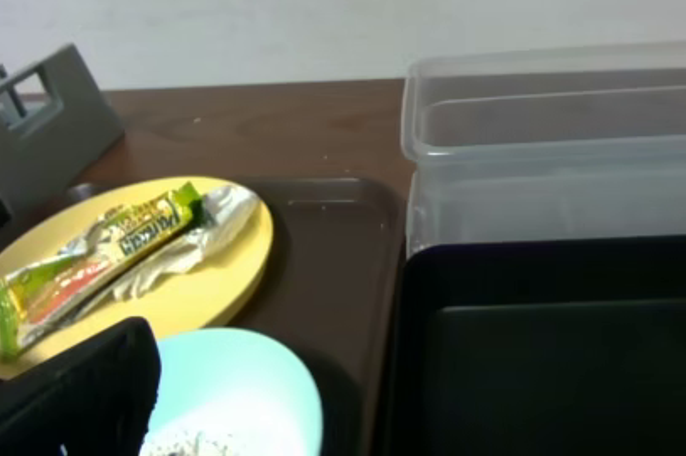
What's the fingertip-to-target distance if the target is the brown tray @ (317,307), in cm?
24.7 cm from the fingertips.

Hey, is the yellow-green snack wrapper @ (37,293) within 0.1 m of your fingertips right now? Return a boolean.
False

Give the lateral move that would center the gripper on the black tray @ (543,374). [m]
Should be 0.064 m right.

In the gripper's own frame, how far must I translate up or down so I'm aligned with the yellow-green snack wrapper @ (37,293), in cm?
The gripper should go 13.5 cm down.

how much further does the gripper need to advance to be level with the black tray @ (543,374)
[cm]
13.8 cm ahead.

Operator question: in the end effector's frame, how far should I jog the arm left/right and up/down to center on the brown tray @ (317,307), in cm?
You'd move 6.0 cm left and 14.4 cm down.

